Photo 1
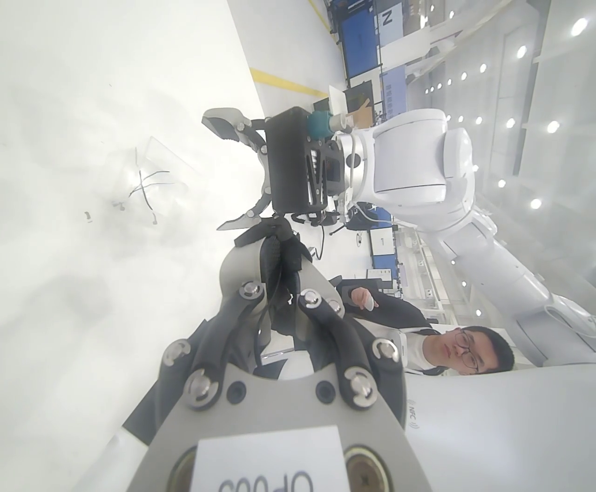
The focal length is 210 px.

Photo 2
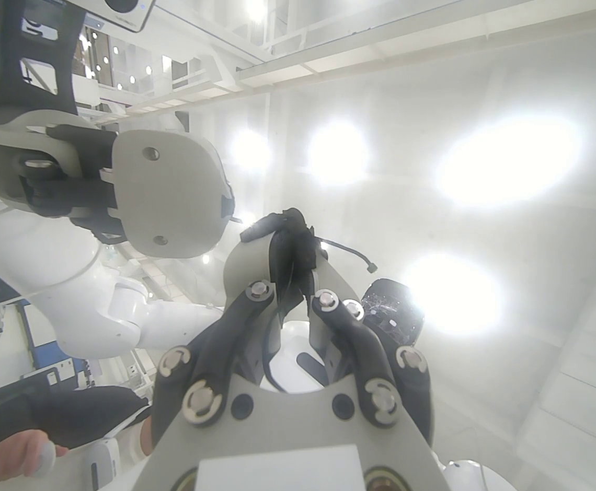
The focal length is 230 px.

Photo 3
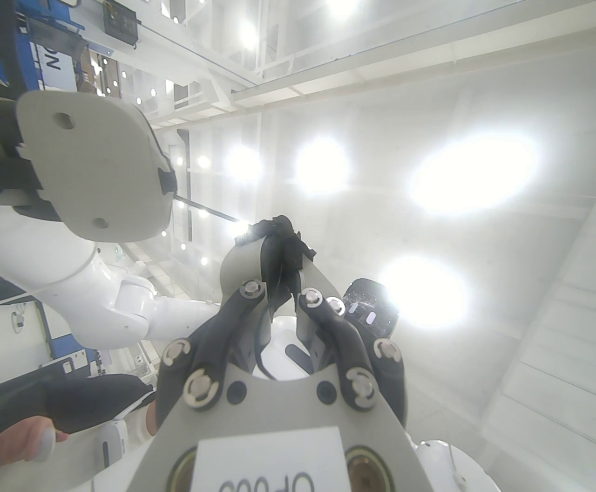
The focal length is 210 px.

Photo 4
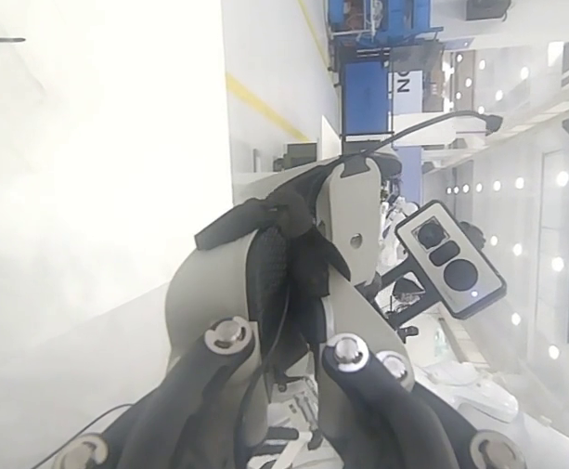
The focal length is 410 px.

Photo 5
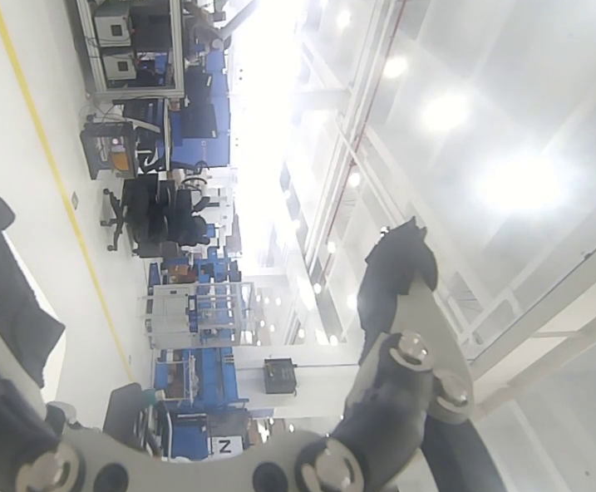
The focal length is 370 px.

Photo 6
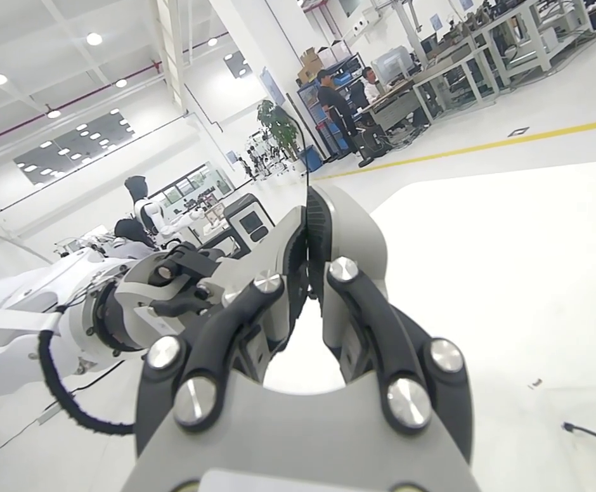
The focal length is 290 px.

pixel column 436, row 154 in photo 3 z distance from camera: 326 cm
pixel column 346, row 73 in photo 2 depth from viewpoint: 394 cm
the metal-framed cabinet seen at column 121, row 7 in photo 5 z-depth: 266 cm
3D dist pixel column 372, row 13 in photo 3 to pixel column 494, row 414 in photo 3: 679 cm
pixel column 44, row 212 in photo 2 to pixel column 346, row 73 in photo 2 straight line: 493 cm
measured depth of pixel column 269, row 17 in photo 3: 416 cm
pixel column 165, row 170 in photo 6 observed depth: 630 cm
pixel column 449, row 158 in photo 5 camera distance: 592 cm
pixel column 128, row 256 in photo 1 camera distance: 26 cm
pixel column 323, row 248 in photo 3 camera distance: 473 cm
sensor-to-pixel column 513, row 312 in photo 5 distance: 562 cm
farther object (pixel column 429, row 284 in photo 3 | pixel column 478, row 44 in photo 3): pixel column 429, row 284 in photo 3
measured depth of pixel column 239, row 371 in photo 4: 9 cm
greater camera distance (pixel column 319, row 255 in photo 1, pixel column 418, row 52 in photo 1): pixel column 418, row 52 in photo 1
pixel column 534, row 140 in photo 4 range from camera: 602 cm
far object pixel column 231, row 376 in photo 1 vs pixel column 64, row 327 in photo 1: pixel column 64, row 327 in photo 1
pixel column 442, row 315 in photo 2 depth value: 404 cm
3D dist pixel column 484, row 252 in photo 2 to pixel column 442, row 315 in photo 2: 127 cm
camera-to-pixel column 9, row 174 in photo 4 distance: 28 cm
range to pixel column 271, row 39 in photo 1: 217 cm
